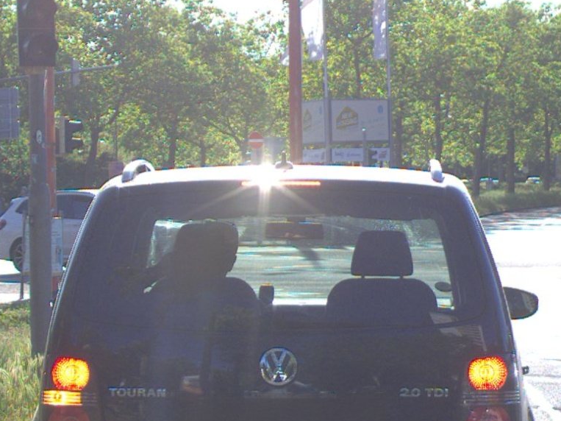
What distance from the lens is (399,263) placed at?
8868mm

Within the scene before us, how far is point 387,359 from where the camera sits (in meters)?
8.02

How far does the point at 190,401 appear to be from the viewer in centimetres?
805

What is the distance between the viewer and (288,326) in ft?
32.7

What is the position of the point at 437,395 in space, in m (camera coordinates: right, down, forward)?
(0.49, 0.58, 7.90)

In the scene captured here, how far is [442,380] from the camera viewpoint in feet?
26.3

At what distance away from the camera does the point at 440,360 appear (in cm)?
800

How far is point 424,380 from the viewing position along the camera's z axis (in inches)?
315

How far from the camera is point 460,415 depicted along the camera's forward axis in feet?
26.2

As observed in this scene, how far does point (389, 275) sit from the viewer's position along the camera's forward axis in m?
8.08
